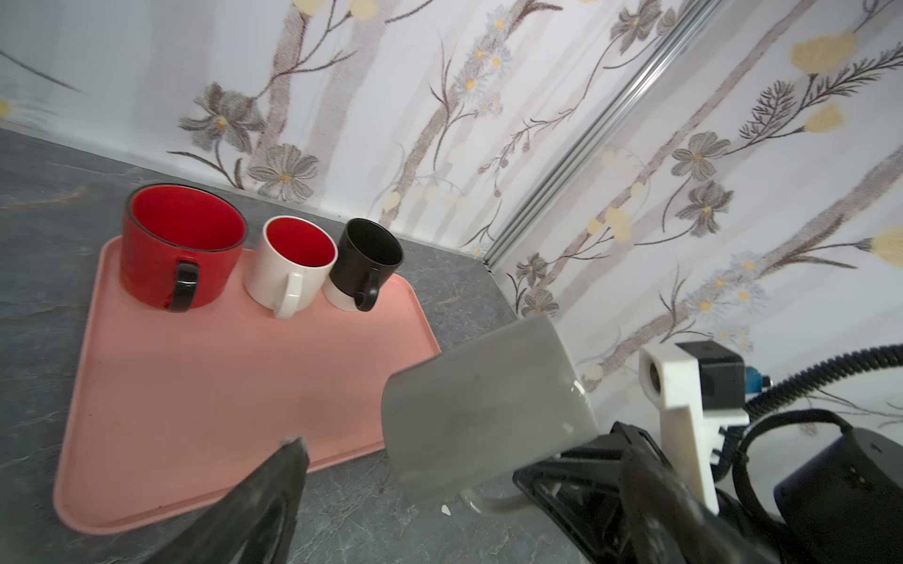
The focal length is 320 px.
**If you measured the red mug with a tape, what would you get along its longest side?**
11.5 cm

**Give me the depth of the pink tray.**
29.6 cm

